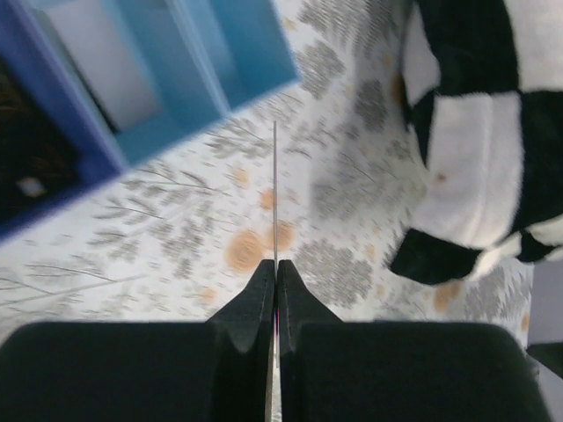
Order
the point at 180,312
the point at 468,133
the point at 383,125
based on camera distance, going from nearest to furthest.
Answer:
1. the point at 180,312
2. the point at 468,133
3. the point at 383,125

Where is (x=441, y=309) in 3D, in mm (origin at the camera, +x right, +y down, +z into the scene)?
(244, 150, 573)

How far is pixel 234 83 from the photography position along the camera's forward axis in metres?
0.32

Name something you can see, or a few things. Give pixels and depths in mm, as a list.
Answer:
- thin card (274, 194): 365 mm

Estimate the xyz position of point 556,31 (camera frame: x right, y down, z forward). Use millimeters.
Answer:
(246, -161, 335)

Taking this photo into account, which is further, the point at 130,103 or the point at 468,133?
the point at 468,133

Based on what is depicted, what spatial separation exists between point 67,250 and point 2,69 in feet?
0.39

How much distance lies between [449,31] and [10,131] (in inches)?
14.81

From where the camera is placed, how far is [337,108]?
40.7 cm

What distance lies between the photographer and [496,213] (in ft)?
1.02

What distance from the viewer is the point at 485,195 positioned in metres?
0.31

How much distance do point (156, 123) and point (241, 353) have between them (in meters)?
0.26

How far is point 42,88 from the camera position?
9.11 inches

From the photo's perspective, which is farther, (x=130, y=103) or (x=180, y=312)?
(x=180, y=312)

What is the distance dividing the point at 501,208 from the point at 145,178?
0.29m

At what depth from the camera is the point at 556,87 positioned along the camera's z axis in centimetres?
32.7

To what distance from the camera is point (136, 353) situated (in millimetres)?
32

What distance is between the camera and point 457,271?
0.34m
